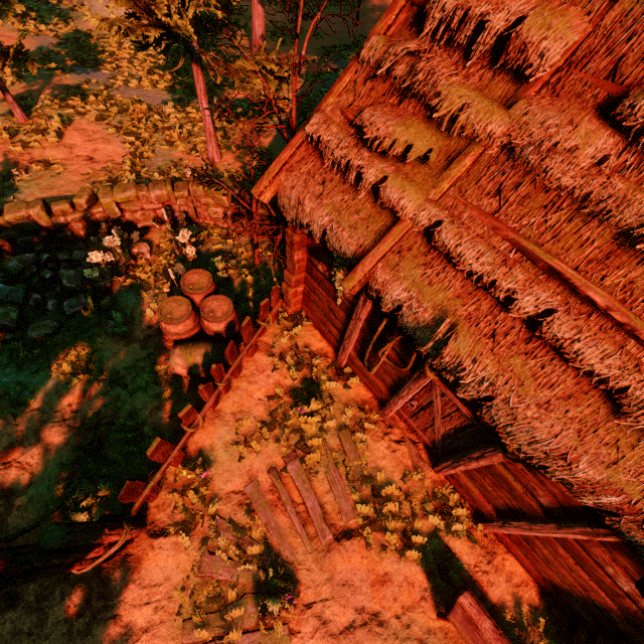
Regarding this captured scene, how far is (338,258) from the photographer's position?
514cm

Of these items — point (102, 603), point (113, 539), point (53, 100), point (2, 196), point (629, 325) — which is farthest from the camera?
point (53, 100)

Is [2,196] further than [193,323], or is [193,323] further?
[2,196]

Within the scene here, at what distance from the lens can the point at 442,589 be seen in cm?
524

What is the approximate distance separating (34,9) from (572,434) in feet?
88.1

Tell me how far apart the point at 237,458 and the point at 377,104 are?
6044mm

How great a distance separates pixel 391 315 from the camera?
4.82 metres

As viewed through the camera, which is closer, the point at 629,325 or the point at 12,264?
the point at 629,325

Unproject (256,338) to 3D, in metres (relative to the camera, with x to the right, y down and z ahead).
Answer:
(-1.31, 0.33, 6.39)

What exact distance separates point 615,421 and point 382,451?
12.8 feet

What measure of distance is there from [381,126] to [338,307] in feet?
10.3

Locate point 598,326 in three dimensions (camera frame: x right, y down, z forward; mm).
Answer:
(2562, 42, 2986)

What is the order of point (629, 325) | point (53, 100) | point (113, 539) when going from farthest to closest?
point (53, 100) → point (113, 539) → point (629, 325)

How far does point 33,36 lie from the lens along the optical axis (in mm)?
14711

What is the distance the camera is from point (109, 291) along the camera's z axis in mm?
7395

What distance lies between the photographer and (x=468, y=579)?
5395 mm

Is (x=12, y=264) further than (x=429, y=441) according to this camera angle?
Yes

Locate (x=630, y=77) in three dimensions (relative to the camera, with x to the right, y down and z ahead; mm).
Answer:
(2862, -2265, 2988)

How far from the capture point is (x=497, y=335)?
3.44 metres

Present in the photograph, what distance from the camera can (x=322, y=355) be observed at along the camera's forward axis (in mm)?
7277

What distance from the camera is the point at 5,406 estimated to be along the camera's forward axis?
597cm

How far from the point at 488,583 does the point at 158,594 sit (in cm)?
529

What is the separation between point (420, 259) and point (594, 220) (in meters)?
1.63
